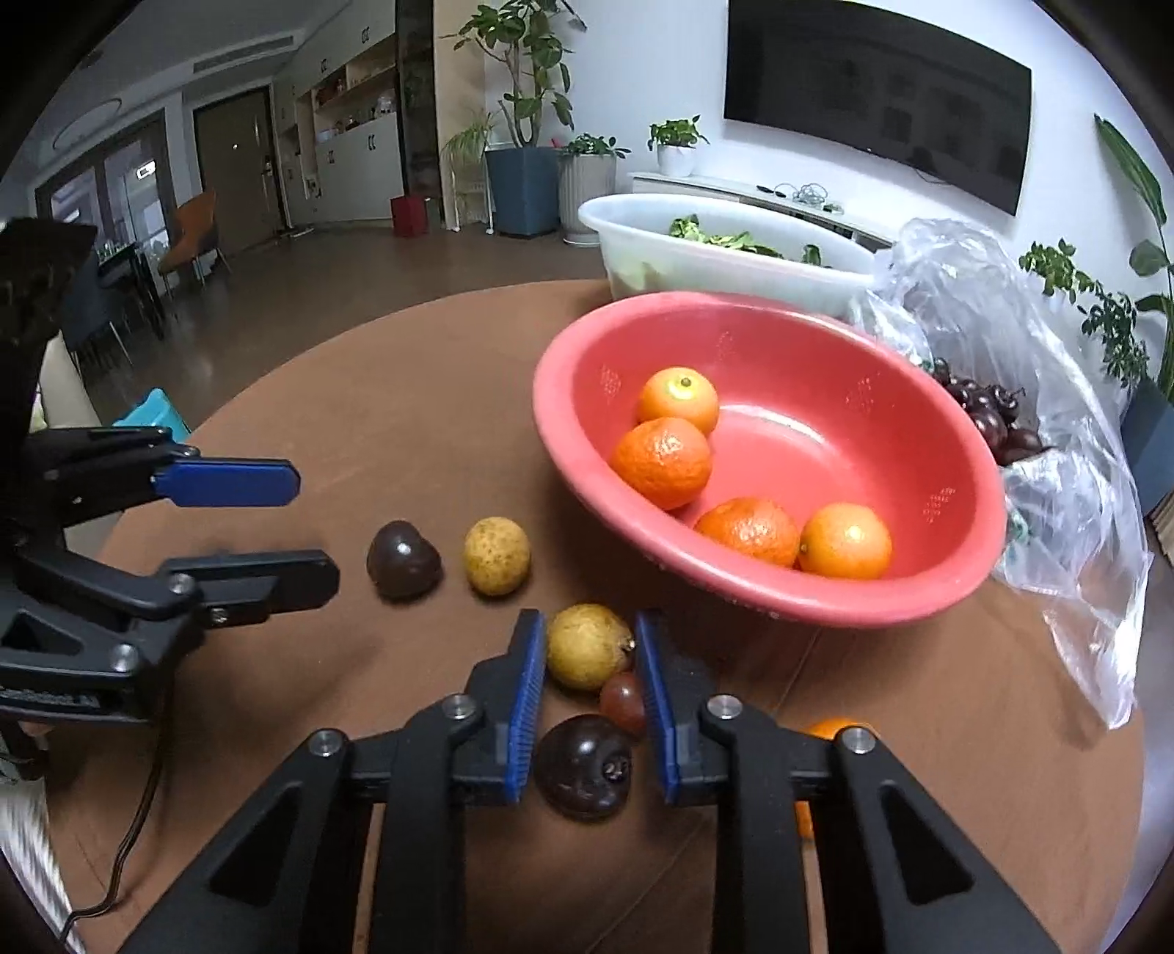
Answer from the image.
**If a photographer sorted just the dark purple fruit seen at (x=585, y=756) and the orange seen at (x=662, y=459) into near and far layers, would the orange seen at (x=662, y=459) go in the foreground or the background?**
The background

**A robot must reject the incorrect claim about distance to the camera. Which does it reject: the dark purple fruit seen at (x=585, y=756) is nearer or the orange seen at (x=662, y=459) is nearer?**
The orange is nearer

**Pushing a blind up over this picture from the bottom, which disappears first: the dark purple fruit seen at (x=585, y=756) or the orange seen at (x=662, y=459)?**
The dark purple fruit

